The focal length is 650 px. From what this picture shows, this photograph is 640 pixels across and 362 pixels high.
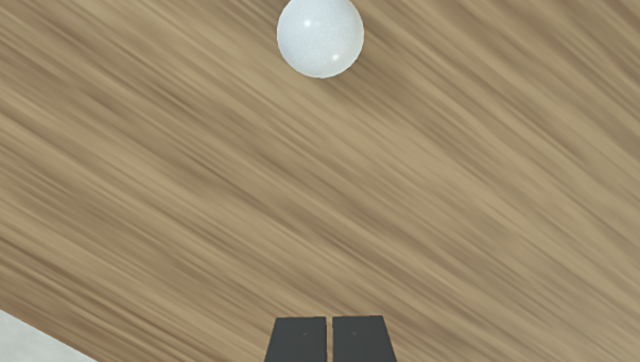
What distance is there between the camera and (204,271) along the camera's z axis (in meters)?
0.369

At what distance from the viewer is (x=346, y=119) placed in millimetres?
334

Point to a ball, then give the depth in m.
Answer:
[320, 33], 0.277 m

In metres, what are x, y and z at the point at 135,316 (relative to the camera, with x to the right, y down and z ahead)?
(-0.107, 0.078, 0.380)

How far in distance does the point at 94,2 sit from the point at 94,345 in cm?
20.0

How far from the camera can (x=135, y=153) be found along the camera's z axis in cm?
34.0

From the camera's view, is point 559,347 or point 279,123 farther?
point 559,347

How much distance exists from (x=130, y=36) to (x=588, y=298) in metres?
0.293

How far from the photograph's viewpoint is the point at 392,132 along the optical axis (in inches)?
13.26

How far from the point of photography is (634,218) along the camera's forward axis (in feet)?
1.179

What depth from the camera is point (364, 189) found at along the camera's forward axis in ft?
1.148

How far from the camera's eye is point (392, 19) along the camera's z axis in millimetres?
314

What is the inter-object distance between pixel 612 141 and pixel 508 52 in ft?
0.253

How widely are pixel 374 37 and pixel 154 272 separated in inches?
7.01

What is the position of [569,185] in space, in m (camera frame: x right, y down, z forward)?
(0.135, 0.002, 0.351)

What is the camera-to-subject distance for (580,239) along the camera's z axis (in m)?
0.364
